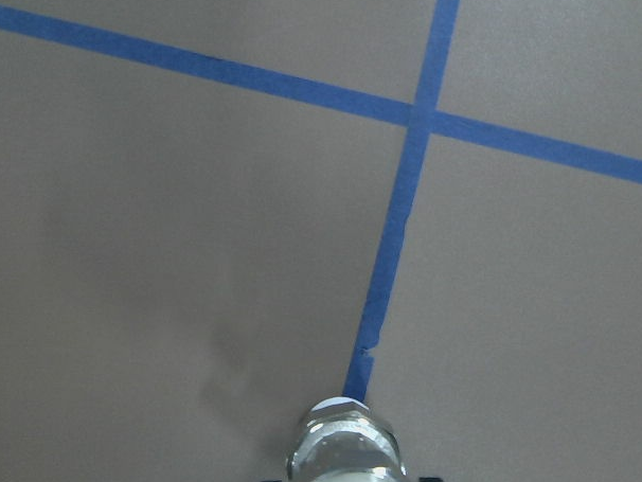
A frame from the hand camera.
Q1. what is distance of pixel 101,416 to the camera
Measure in m.
A1. Roughly 0.213 m

Q2. Tell me the distance from the camera to pixel 325,103. Measure in m.
A2. Roughly 0.211 m

Q3. Compute the depth of pixel 319,92 in camera coordinates. Measure in m.
A3. Roughly 0.211 m

Q4. At what distance from the camera does pixel 200,303 appear (m)?
A4. Roughly 0.212 m

